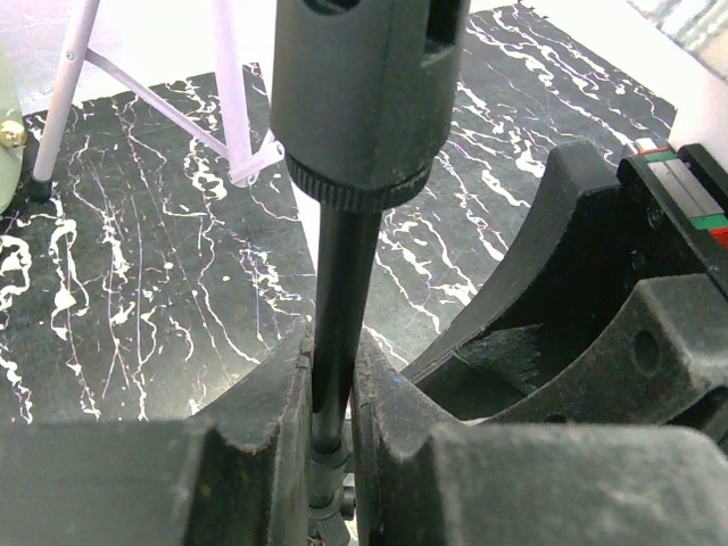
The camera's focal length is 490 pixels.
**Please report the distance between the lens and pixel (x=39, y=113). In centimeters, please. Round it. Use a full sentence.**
Pixel (x=39, y=113) sits 49 centimetres from the camera.

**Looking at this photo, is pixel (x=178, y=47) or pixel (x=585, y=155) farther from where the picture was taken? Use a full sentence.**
Between pixel (x=178, y=47) and pixel (x=585, y=155), the more distant from the lens is pixel (x=178, y=47).

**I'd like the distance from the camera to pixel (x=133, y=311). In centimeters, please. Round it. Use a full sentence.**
From the lens, pixel (x=133, y=311) is about 36 centimetres away.

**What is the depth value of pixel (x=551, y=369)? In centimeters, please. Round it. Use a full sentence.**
The distance from the camera to pixel (x=551, y=369) is 16 centimetres.

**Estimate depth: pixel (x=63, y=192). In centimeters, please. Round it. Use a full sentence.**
The camera is separated from pixel (x=63, y=192) by 43 centimetres.

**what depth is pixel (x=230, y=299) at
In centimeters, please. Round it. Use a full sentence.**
Measured from the camera, pixel (x=230, y=299) is 37 centimetres away.

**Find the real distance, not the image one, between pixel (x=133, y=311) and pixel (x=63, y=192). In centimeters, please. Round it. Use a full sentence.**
The real-world distance between pixel (x=133, y=311) and pixel (x=63, y=192) is approximately 15 centimetres.

